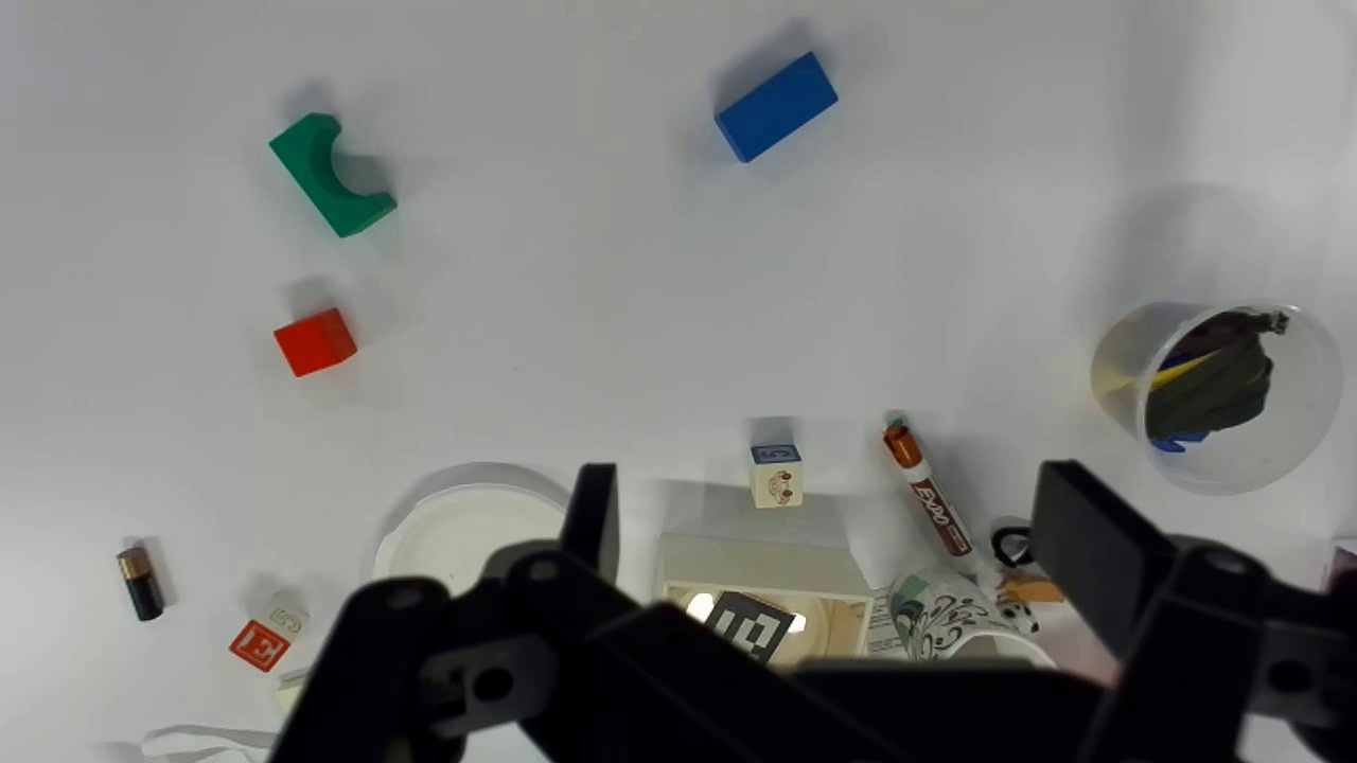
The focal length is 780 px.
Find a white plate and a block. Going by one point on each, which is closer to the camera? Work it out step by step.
White plate: at (478, 517), depth ≈ 51.4 cm
Block: at (793, 96), depth ≈ 42.8 cm
Compare the depths: 42.8 < 51.4
Closer to the camera: block
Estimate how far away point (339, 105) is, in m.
0.443
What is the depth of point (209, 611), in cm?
53.3
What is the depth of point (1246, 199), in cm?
47.8
